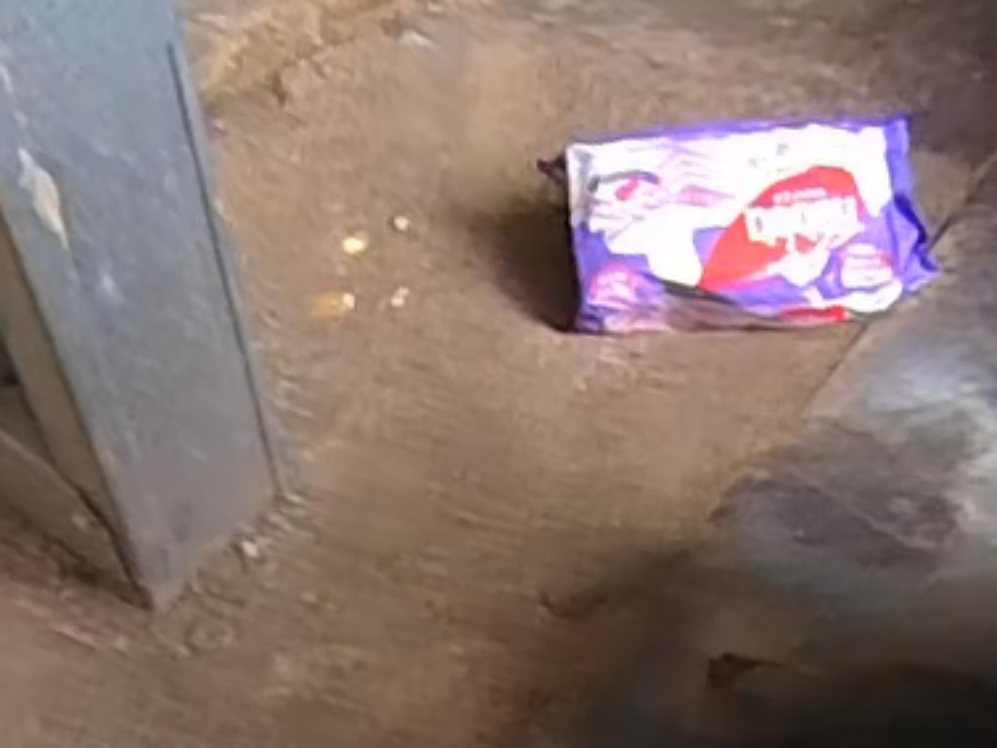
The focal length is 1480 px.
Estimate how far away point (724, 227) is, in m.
0.64
